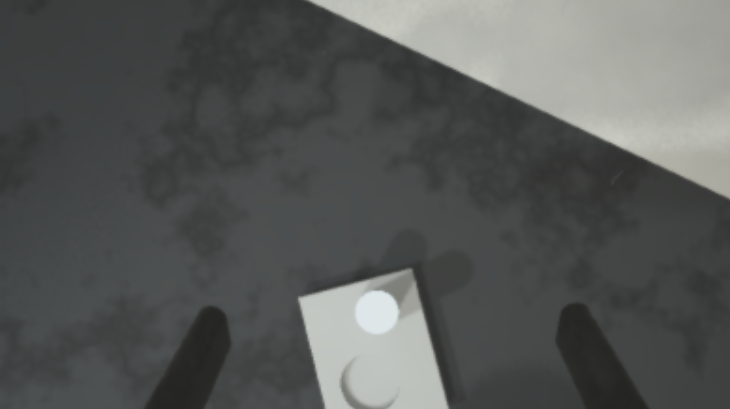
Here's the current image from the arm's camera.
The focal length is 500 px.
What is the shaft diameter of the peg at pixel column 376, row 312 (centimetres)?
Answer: 1.7 cm.
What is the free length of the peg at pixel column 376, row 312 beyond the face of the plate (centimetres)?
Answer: 2.4 cm.
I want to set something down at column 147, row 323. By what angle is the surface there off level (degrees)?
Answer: 0 degrees.
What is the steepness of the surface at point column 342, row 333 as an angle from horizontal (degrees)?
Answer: 0 degrees.
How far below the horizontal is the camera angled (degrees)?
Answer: 81 degrees.
